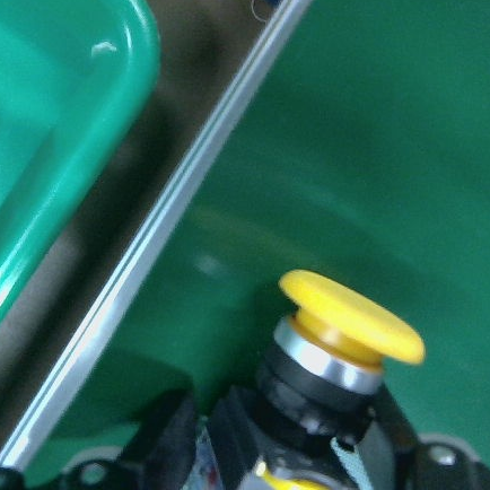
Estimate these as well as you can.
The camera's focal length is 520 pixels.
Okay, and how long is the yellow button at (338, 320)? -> 3.7 cm.
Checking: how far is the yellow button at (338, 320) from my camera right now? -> Roughly 12.6 cm.
